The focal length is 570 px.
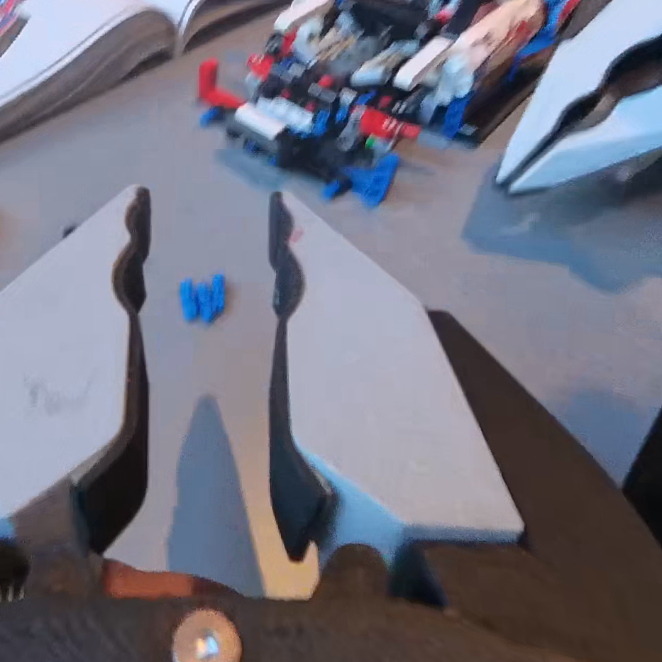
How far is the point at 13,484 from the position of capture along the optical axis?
0.210 ft

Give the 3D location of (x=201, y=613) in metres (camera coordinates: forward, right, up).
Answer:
(0.055, -0.013, -0.025)

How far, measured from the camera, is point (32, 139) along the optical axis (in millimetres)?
252

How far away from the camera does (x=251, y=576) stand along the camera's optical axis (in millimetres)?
170

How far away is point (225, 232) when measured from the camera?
243mm

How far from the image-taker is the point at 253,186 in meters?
0.26

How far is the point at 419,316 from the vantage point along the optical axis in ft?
0.32

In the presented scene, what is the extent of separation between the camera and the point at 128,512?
0.08m

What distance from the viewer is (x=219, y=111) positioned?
28.4cm

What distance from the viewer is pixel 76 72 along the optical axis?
259mm
